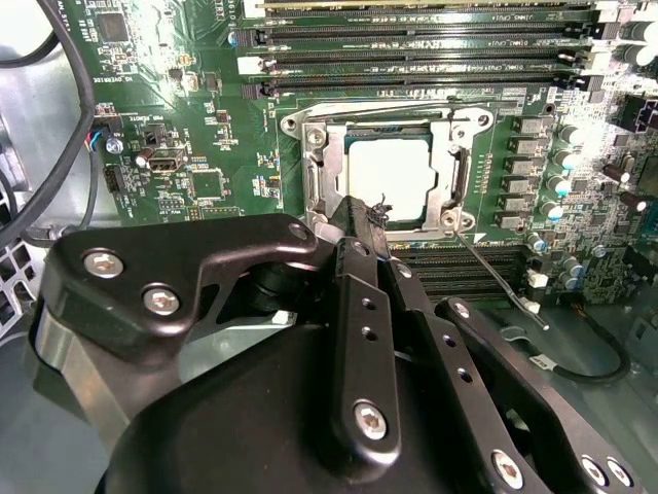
Question: Ranking the cpu cover at pixel (320, 171) and pixel (340, 29) by distance from the camera, which comes out farther?
Answer: The farther one is the cpu cover at pixel (320, 171).

Question: Ranking pixel (323, 469) and pixel (187, 124) by distance from the camera, which comes out farther?
Answer: The farther one is pixel (187, 124).

Question: Ranking pixel (283, 345) and pixel (401, 45) by distance from the camera, which comes out farther?
Answer: The farther one is pixel (401, 45).

Question: depth of pixel (506, 144)
Answer: 0.204 m.

Question: the depth at pixel (501, 129)?
Answer: 0.200 m from the camera.

